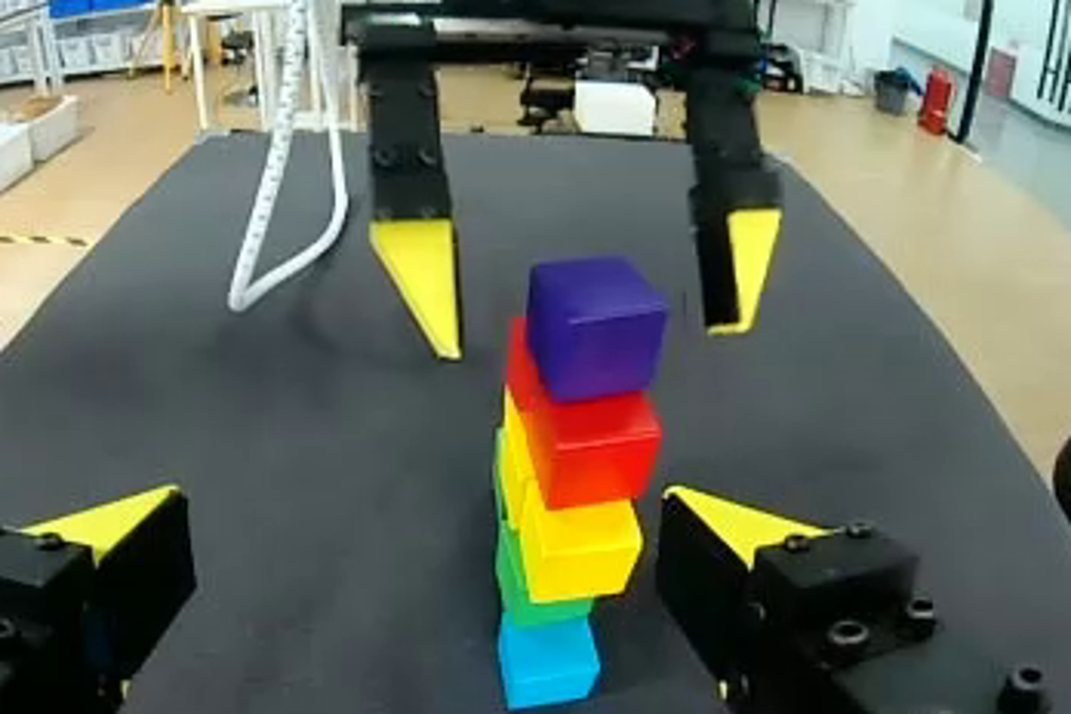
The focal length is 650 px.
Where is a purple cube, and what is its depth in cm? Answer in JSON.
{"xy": [595, 321], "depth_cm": 16.4}
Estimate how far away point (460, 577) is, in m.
0.255
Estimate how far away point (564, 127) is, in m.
2.949
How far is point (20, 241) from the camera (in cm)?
207.3
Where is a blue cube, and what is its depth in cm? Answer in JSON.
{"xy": [546, 660], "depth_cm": 19.4}
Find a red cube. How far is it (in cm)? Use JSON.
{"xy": [595, 447], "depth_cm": 17.0}
